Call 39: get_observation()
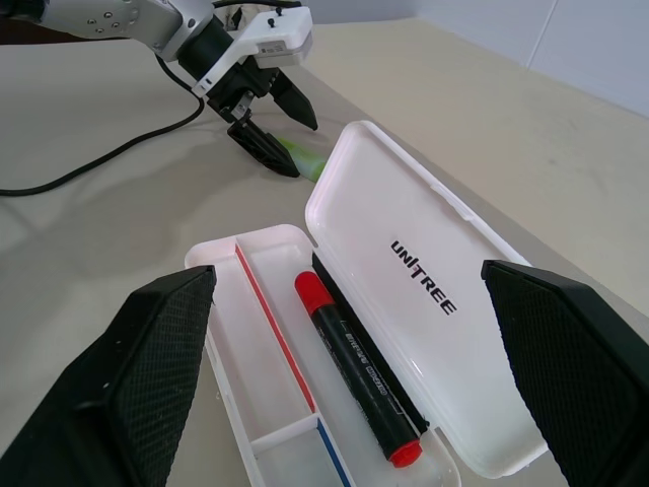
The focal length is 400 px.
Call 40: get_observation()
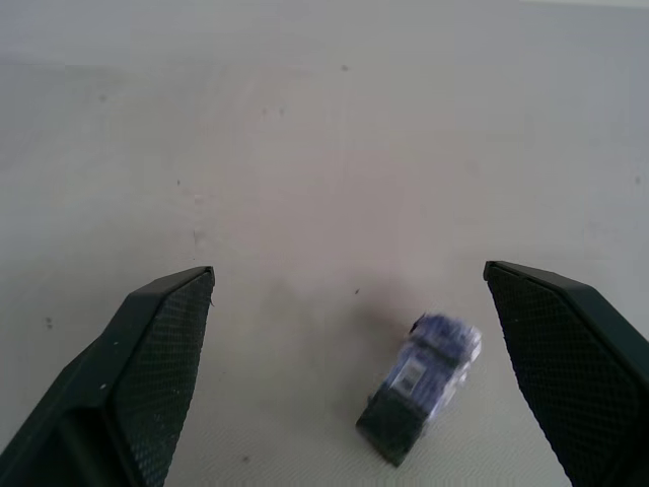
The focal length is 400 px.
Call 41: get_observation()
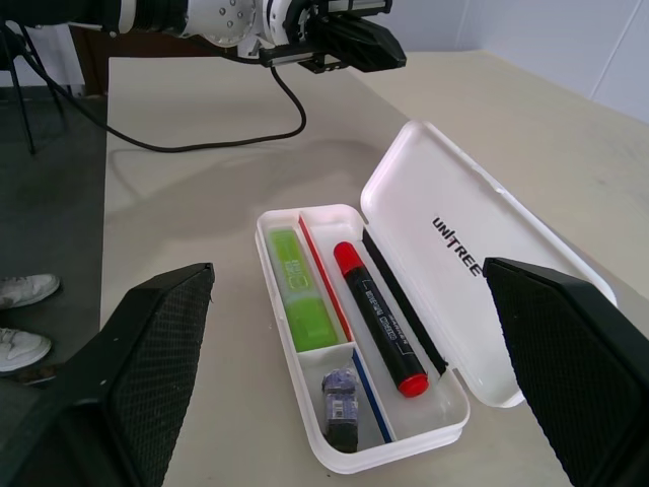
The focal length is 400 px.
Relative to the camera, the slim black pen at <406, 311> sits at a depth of 26.5cm.
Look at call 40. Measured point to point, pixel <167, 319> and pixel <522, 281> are 7.3cm apart.
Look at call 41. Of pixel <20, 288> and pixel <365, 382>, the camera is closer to pixel <365, 382>.
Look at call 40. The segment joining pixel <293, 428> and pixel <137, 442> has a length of 5.2cm.
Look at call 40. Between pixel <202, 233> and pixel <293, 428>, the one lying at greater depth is pixel <202, 233>.
